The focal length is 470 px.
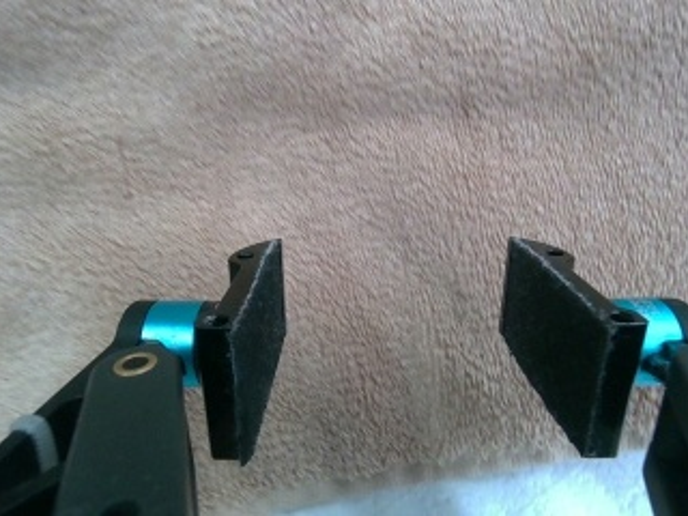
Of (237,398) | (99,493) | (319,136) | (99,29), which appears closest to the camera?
(99,493)

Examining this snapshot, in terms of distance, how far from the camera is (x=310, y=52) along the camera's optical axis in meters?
0.196

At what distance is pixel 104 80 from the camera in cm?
21.2

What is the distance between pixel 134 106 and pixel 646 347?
0.669 feet

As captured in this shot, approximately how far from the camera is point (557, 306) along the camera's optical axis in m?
0.087

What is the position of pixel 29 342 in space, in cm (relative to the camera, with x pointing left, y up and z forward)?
(10.4, -2.8, 15.4)

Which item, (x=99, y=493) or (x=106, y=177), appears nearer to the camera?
(x=99, y=493)

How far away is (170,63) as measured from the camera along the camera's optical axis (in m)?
0.212

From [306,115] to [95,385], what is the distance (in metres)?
0.143

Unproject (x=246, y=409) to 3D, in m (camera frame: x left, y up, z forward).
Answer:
(0.017, -0.026, 0.080)

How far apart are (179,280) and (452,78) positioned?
12.8 centimetres

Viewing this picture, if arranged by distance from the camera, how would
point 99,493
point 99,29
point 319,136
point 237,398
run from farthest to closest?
point 99,29 → point 319,136 → point 237,398 → point 99,493

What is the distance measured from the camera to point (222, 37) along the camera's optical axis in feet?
0.700

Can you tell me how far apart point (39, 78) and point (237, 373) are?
0.713 ft

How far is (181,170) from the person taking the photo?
182 mm

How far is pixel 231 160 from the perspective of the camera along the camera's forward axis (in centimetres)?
18.3

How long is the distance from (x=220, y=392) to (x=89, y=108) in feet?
0.592

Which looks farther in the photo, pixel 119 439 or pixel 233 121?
pixel 233 121

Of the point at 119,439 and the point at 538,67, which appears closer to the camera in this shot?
the point at 119,439

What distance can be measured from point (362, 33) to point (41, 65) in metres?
0.156

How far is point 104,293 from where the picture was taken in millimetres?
160

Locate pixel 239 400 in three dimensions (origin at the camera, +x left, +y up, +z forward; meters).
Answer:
(0.017, -0.024, 0.077)

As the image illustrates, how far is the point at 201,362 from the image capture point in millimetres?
76
